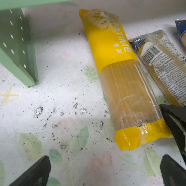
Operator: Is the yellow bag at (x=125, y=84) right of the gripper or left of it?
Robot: right
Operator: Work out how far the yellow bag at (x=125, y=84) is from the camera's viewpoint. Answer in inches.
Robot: 6.9
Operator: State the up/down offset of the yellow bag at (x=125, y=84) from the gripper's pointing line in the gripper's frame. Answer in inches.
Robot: up 1.0
